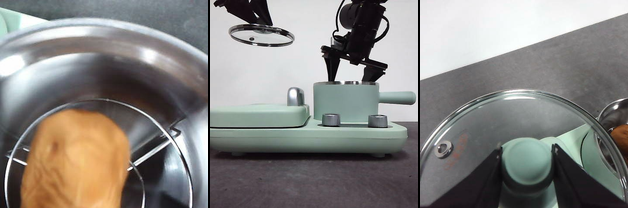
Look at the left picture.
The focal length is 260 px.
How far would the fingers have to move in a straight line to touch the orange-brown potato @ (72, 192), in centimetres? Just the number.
1.9

